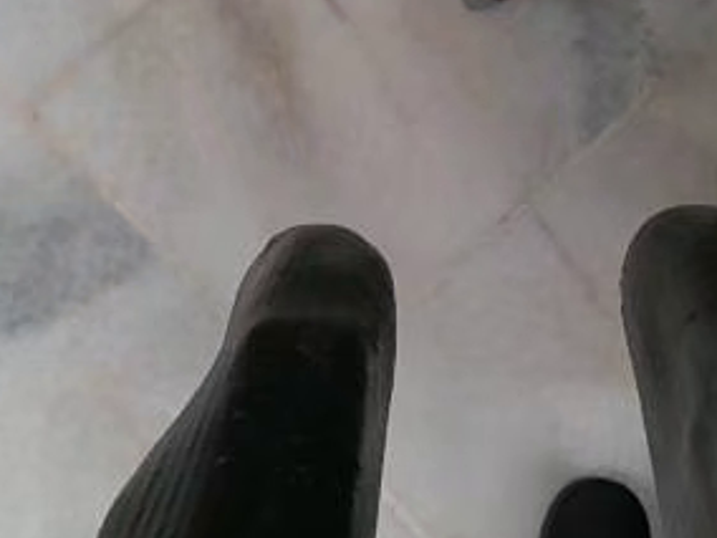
Q1. need distance the spot at pixel (306, 511) to the spot at pixel (475, 349)
Measure in inches.
A1. It's about 23.5 inches.

Q2. need distance the spot at pixel (132, 226) to the spot at pixel (301, 31)
Measure in inches.
A2. It's about 6.7 inches.

Q3. need distance the spot at pixel (546, 127) to the spot at pixel (657, 246)
Measure in inches.
A3. It's about 23.0 inches.

Q4. Quick one: depth of the spot at pixel (306, 511)? Measure in inches.
A4. Roughly 2.5 inches.

Q5. depth from camera for the spot at pixel (566, 329)
Measure in inches.
A5. About 25.6 inches from the camera.

